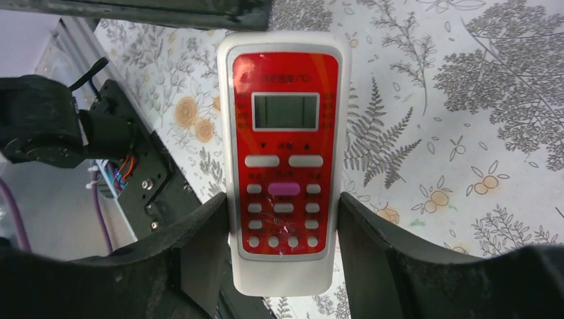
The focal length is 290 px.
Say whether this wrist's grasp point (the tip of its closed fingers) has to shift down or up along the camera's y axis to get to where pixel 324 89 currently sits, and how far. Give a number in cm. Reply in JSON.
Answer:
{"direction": "up", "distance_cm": 4.7}

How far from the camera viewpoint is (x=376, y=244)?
81 mm

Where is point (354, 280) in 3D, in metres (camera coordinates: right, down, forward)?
(0.026, 0.043, 0.106)

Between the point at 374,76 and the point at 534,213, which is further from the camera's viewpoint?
the point at 374,76

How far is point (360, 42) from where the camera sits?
0.861 feet

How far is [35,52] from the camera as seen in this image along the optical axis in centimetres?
53.8

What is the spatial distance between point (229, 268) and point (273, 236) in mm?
212

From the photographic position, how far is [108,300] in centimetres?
5.1

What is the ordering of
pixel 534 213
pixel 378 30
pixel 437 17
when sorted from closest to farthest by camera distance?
pixel 534 213
pixel 437 17
pixel 378 30

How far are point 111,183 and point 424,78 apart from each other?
434 millimetres

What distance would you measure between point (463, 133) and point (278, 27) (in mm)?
206

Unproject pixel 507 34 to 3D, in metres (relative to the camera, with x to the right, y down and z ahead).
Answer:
(0.166, -0.096, 0.212)

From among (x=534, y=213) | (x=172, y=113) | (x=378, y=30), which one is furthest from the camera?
(x=172, y=113)

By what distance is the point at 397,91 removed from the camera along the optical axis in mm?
246

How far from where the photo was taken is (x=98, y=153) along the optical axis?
0.358 meters

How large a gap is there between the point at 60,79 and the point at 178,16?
1.816 ft

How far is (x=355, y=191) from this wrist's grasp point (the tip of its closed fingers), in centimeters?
12.9

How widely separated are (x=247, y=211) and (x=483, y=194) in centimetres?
18.7

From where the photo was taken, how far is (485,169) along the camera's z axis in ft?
0.706

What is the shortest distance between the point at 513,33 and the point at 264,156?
219mm

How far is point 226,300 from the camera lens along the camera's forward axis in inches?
12.70

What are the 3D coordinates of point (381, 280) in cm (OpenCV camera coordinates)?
(2.6, 3.1, 7.7)

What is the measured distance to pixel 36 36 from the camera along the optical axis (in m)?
0.522

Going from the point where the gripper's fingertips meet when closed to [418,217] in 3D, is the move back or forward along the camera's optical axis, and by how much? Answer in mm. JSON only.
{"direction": "forward", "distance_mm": 86}

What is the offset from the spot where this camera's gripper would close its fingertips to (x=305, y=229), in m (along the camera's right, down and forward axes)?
(0.011, 0.013, -0.015)

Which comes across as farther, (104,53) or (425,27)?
(104,53)

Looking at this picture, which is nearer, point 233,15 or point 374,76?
point 233,15
